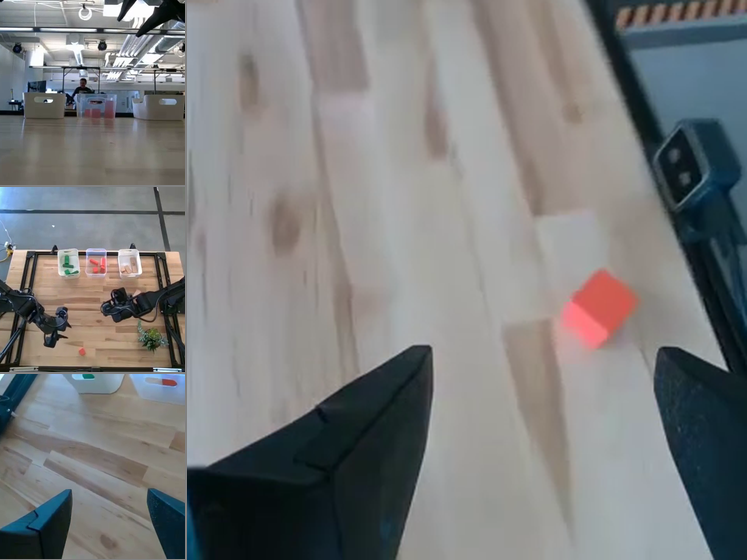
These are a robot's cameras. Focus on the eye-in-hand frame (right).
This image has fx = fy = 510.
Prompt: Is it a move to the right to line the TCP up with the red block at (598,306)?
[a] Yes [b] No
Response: a

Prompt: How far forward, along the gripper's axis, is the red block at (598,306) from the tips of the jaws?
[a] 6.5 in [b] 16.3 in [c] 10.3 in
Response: a

